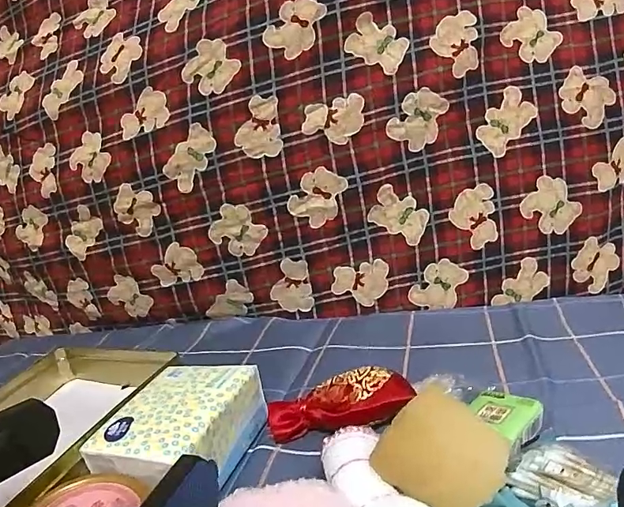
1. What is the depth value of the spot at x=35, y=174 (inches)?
About 25.3 inches.
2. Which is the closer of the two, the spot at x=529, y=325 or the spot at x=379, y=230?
The spot at x=529, y=325.
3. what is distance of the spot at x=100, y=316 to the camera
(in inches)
About 27.6 inches.
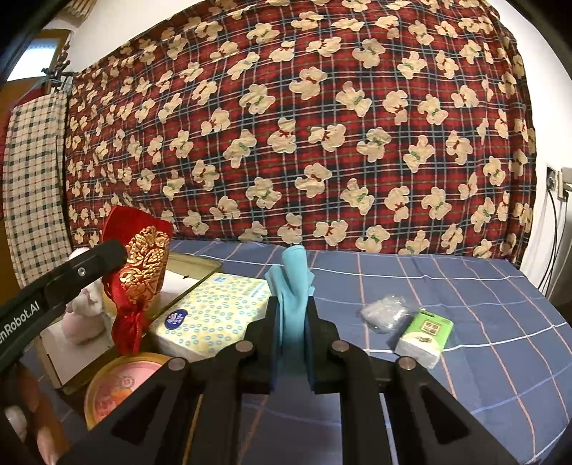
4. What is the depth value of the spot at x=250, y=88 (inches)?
About 14.5 inches.
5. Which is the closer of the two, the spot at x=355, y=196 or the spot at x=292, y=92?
The spot at x=292, y=92.
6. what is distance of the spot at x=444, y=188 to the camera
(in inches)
About 15.0 inches.
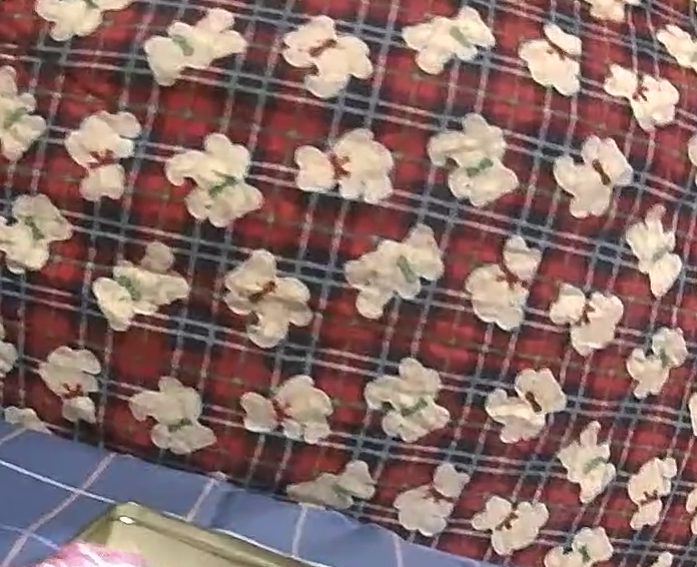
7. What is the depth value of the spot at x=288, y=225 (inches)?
About 18.9 inches.
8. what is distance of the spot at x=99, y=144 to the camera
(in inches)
About 18.2 inches.
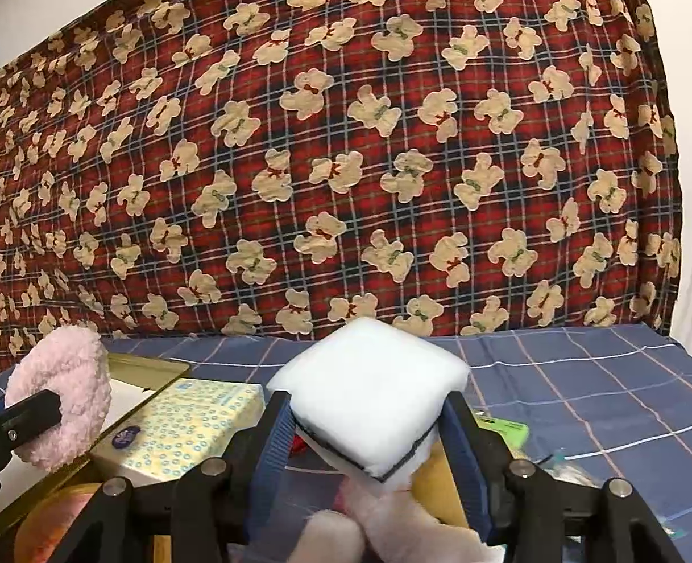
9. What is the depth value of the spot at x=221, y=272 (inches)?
About 20.3 inches.
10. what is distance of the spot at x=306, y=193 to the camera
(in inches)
About 18.7 inches.
